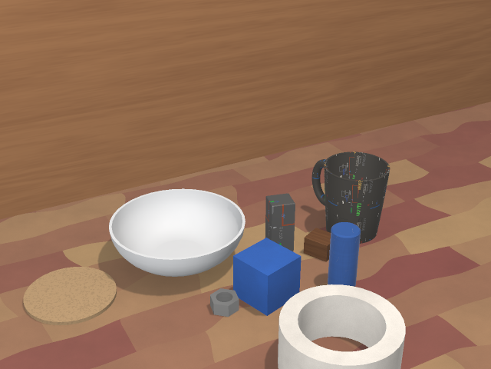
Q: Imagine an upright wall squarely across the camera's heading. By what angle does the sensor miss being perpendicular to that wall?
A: 62°
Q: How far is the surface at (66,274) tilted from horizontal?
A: 0°
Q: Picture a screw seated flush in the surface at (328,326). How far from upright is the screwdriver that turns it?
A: 90°
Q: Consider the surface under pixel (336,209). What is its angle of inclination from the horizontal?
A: 85°
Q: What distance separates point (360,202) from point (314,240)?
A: 65 millimeters
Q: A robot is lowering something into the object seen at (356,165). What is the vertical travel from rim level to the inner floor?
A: 77 millimeters
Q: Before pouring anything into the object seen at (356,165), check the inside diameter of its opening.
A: 69 millimeters
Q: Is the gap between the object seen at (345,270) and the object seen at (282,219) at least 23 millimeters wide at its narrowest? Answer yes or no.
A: yes
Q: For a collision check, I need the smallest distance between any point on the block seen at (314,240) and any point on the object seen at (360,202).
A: 18 millimeters
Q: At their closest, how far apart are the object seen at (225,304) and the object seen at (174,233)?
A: 27 millimeters
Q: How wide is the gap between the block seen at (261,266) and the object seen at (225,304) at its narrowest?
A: 6 millimeters
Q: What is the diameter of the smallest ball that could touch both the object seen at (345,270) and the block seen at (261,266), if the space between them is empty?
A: 35 millimeters
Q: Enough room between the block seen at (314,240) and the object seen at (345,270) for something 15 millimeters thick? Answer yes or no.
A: yes
